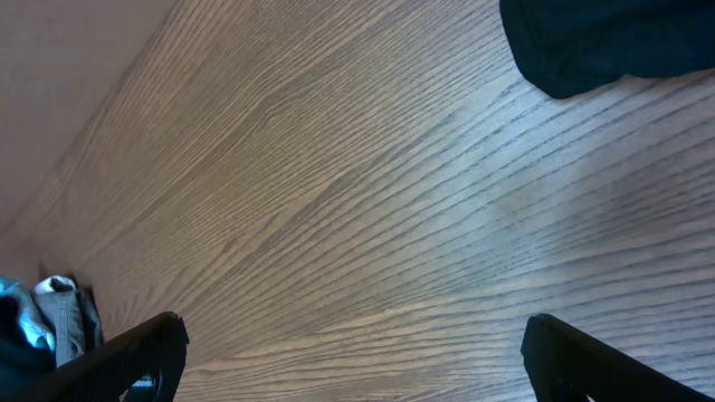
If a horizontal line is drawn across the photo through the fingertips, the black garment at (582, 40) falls above it.
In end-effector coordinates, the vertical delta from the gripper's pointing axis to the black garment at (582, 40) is 69 millimeters up.
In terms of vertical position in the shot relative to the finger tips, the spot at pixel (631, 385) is further down.
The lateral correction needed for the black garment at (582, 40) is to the right.
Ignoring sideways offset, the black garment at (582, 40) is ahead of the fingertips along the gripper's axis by 137 millimeters.
